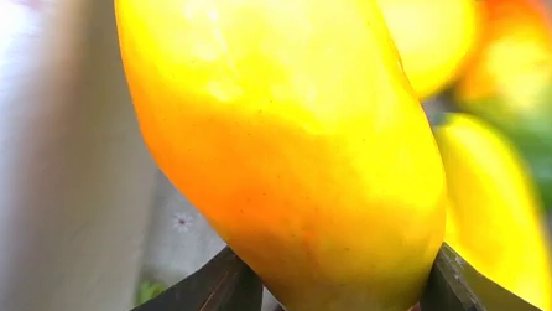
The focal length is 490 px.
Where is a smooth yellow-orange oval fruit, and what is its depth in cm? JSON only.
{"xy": [275, 112], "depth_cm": 8.2}
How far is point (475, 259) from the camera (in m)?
0.232
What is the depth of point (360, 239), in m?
0.100
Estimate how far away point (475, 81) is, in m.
0.230
